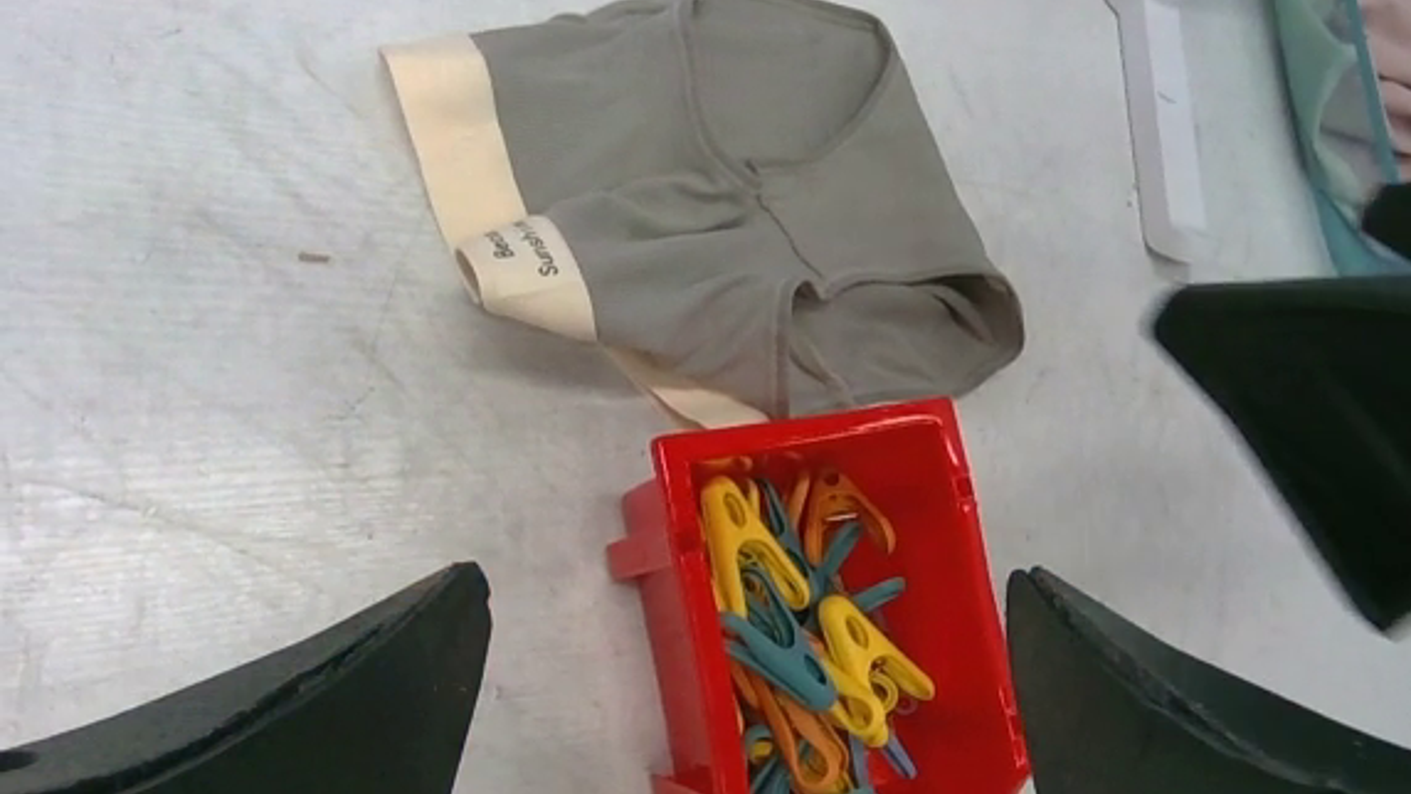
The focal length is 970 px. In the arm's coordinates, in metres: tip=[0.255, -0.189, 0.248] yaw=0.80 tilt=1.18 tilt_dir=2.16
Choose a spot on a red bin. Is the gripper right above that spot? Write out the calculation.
Red bin: pixel (901, 452)
Going straight down, the gripper lands at: (491, 656)
Offset right in the picture ≈ 0.136 m
Offset up in the picture ≈ 0.079 m
Picture right, in the arm's axes = (cos(yaw), sin(yaw)) = (cos(0.80), sin(0.80)) = (0.697, 0.717)
Picture up, in the arm's axes = (-sin(yaw), cos(yaw)) = (-0.717, 0.697)
Move = offset right * picture right + offset up * picture up = 0.136 * (0.697, 0.717) + 0.079 * (-0.717, 0.697) = (0.038, 0.153) m
Target = tip + move = (0.255, -0.189) + (0.038, 0.153) = (0.293, -0.036) m
Distance to move = sqrt(0.038^2 + 0.153^2) = 0.158 m
Lined up (within 0.02 m)? 0.158 >= 0.02, so no
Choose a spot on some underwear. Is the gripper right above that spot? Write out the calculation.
Underwear: pixel (686, 178)
Going straight down, the gripper lands at: (491, 656)
Offset right in the picture ≈ 0.059 m
Offset up in the picture ≈ 0.195 m
Picture right, in the arm's axes = (cos(yaw), sin(yaw)) = (cos(0.80), sin(0.80)) = (0.697, 0.717)
Picture up, in the arm's axes = (-sin(yaw), cos(yaw)) = (-0.717, 0.697)
Move = offset right * picture right + offset up * picture up = 0.059 * (0.697, 0.717) + 0.195 * (-0.717, 0.697) = (-0.099, 0.178) m
Target = tip + move = (0.255, -0.189) + (-0.099, 0.178) = (0.156, -0.011) m
Distance to move = sqrt((-0.099)^2 + 0.178^2) = 0.204 m
Lined up (within 0.02 m)? 0.204 >= 0.02, so no
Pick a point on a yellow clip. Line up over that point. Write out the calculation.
Yellow clip: pixel (731, 526)
Going straight down, the gripper lands at: (491, 656)
Offset right in the picture ≈ 0.073 m
Offset up in the picture ≈ 0.047 m
Picture right, in the arm's axes = (cos(yaw), sin(yaw)) = (cos(0.80), sin(0.80)) = (0.697, 0.717)
Picture up, in the arm's axes = (-sin(yaw), cos(yaw)) = (-0.717, 0.697)
Move = offset right * picture right + offset up * picture up = 0.073 * (0.697, 0.717) + 0.047 * (-0.717, 0.697) = (0.017, 0.085) m
Target = tip + move = (0.255, -0.189) + (0.017, 0.085) = (0.272, -0.104) m
Distance to move = sqrt(0.017^2 + 0.085^2) = 0.087 m
Lined up before moving (within 0.02 m)? 0.087 >= 0.02, so no
